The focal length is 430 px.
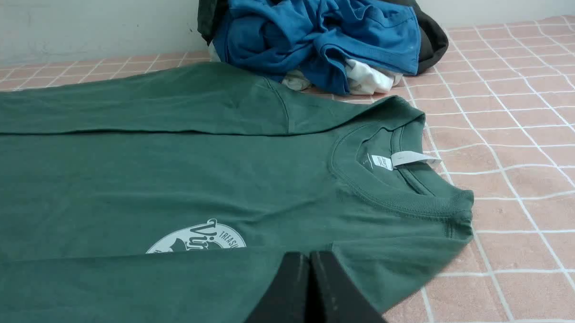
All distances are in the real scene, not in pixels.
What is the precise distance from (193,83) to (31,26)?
351mm

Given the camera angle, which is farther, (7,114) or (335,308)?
(7,114)

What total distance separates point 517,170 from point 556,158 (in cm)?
4.4

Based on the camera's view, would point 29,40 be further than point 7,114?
Yes

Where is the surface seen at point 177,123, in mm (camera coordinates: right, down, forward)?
(-124, -43, 493)

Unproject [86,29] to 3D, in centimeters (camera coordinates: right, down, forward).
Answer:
(-32.5, -21.5, 71.7)

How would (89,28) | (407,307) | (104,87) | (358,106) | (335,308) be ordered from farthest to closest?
(89,28) > (104,87) > (358,106) > (407,307) > (335,308)

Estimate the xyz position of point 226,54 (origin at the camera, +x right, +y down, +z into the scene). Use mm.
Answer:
(-81, -142, 579)

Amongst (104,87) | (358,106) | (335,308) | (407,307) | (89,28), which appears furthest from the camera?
(89,28)

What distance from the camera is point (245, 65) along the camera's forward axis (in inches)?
22.19

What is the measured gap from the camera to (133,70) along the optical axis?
67.2cm

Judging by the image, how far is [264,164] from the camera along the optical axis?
1.397 ft

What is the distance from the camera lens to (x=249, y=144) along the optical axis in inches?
18.04

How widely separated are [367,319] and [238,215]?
0.29 meters

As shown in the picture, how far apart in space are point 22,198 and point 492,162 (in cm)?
43.5

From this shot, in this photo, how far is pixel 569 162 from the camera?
38.2 centimetres

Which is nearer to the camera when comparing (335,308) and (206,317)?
(335,308)

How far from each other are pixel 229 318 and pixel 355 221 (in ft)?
0.41

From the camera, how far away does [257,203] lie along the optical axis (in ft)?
1.23

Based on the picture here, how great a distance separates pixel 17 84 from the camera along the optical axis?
2.217ft

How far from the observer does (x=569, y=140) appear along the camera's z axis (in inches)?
16.20

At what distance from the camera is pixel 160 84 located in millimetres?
571

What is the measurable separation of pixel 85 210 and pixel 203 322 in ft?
0.57
